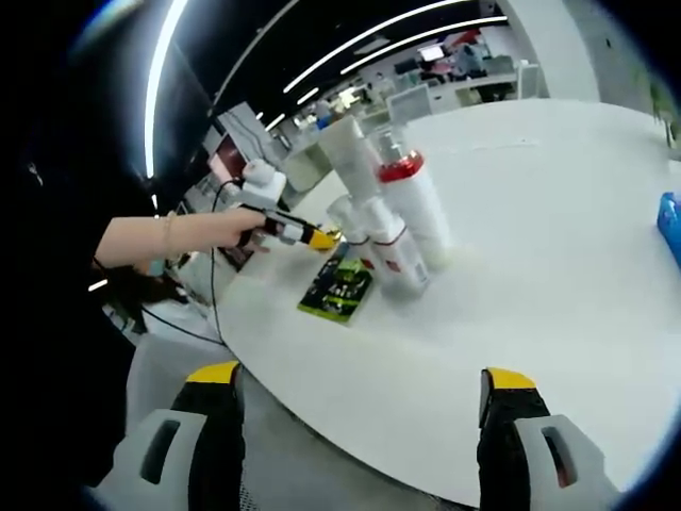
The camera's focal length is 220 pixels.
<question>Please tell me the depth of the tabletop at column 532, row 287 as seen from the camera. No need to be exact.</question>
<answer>I'd estimate 17 cm.</answer>
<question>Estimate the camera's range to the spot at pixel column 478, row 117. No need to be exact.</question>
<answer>The spot at pixel column 478, row 117 sits about 57 cm away.</answer>
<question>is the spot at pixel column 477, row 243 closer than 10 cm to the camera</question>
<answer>No.</answer>
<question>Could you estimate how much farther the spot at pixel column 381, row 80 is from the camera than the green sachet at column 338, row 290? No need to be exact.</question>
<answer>The spot at pixel column 381, row 80 is farther by 337 cm.</answer>
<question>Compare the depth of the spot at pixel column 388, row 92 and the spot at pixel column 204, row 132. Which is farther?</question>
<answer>That's the spot at pixel column 388, row 92.</answer>
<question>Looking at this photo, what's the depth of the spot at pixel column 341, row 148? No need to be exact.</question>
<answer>20 cm from the camera.</answer>
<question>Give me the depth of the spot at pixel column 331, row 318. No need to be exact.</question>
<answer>Approximately 28 cm.</answer>
